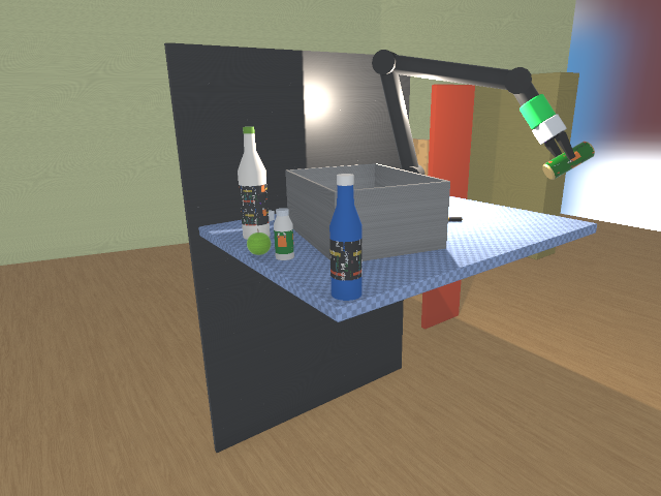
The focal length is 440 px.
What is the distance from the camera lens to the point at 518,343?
2.44 m

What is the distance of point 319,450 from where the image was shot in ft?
5.63

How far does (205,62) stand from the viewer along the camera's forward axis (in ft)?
4.42

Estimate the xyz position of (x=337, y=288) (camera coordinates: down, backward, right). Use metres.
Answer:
(0.077, -0.834, 0.013)

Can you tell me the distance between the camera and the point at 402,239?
3.499ft

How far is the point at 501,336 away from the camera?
2517 millimetres

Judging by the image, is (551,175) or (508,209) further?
(508,209)

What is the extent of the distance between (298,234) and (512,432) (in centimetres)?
124.0

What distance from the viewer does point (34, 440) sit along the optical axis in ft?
5.90

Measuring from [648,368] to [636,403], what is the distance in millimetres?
349

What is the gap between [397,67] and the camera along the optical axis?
1376 mm

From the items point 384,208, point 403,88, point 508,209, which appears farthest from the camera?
point 403,88

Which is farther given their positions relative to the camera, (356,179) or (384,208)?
(356,179)

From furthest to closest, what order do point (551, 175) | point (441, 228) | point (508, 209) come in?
point (508, 209) → point (551, 175) → point (441, 228)

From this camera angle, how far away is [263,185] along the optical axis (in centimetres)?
120.6

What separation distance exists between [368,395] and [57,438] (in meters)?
1.31

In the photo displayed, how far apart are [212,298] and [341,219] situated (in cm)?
89.3

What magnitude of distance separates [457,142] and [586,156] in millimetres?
1155

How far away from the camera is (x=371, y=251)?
104.5 centimetres

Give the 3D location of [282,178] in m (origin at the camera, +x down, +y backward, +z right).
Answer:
(-0.250, -1.591, -0.172)

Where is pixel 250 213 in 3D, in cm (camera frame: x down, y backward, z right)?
(-9.4, -121.0, -21.8)

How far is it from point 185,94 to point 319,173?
1.526ft
